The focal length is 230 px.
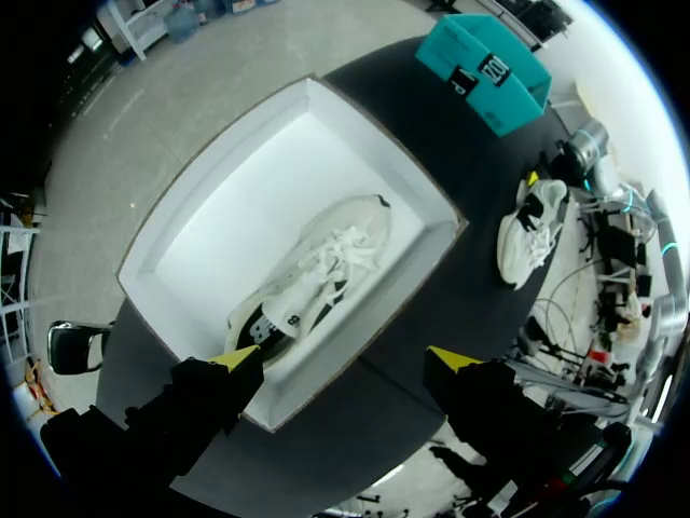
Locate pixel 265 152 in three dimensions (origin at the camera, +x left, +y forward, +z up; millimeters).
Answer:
(124, 309, 174)

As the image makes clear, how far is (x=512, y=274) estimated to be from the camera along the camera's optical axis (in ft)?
1.151

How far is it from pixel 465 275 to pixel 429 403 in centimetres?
26.9

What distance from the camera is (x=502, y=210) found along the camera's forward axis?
1.312ft

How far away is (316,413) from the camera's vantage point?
1.113 ft

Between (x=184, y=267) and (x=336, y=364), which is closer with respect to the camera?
(x=336, y=364)

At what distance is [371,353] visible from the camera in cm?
35.3

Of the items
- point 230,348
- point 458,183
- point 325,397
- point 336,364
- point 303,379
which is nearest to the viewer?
point 230,348

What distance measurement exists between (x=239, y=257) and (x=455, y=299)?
14.60 inches

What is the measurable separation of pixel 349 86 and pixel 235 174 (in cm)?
26.3

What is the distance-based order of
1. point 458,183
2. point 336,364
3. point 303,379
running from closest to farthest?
point 336,364 → point 303,379 → point 458,183

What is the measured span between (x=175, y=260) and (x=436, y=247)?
386 millimetres

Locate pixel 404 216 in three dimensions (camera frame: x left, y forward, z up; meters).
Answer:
(-0.096, 0.354, 0.078)

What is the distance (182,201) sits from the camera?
0.785 feet

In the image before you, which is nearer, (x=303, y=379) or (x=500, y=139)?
(x=303, y=379)

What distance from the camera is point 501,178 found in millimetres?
399

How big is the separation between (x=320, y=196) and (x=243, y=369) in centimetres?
28.6

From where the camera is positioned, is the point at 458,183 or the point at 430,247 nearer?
the point at 430,247

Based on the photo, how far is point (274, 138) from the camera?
31.0cm

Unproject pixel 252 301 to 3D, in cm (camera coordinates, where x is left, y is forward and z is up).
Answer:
(10.0, 22.9, -4.0)

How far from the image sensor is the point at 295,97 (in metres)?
0.252

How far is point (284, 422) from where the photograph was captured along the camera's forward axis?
228mm

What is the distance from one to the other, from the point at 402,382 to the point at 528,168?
61.6 cm
